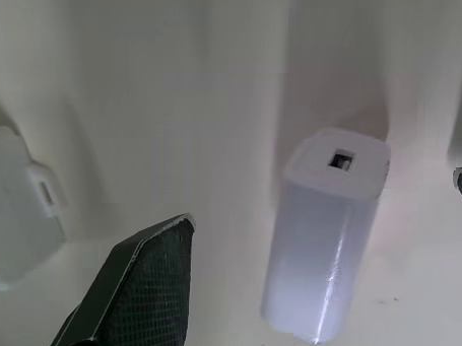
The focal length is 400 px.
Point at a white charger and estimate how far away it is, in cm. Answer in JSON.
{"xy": [326, 237], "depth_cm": 9.0}
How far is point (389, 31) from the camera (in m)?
0.10
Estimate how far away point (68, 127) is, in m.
0.14
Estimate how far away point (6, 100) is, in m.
0.14
